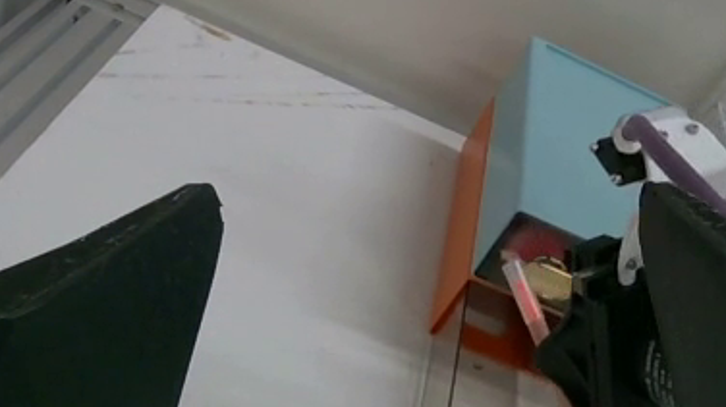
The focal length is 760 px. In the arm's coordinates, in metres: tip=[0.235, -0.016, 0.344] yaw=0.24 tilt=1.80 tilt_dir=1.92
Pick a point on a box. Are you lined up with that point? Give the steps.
Box: at (574, 143)
Spot straight below the gripper: below the picture
Error right in the picture ≈ 0.192 m
Error up in the picture ≈ 0.332 m
Picture right, in the arm's axes = (cos(yaw), sin(yaw)) = (cos(0.24), sin(0.24)) = (0.971, 0.238)
Picture up, in the arm's axes = (-sin(yaw), cos(yaw)) = (-0.238, 0.971)
Move = error right · picture right + error up · picture up = 0.192 · (0.971, 0.238) + 0.332 · (-0.238, 0.971) = (0.107, 0.368) m
Target = tip + move = (0.235, -0.016) + (0.107, 0.368) = (0.342, 0.352) m
Distance to move = √(0.107² + 0.368²) = 0.383 m
Lined up (within 0.02 m)? 0.383 ≥ 0.02, so no
